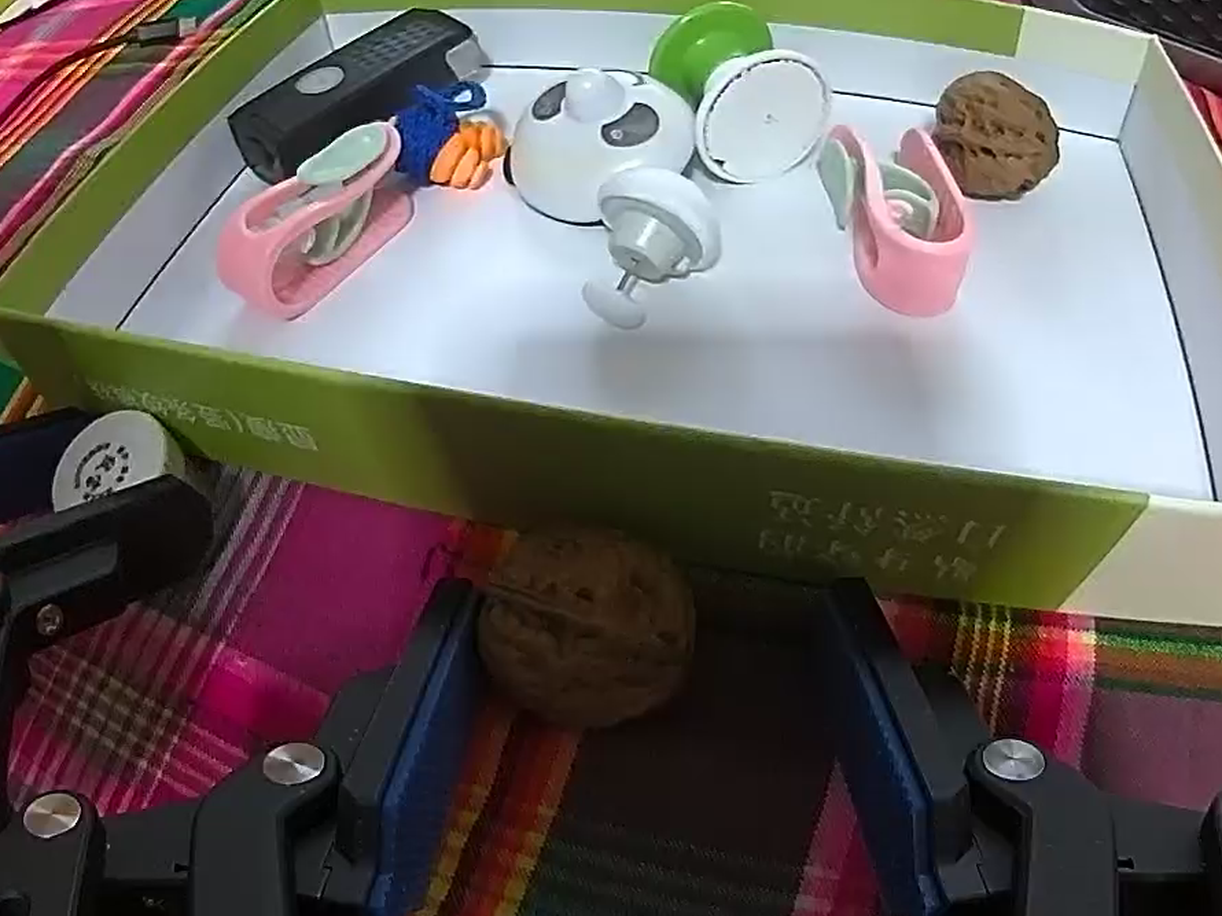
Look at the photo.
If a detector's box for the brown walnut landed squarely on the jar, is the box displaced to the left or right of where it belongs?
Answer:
Left
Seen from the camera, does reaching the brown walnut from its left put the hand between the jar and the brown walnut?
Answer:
Yes
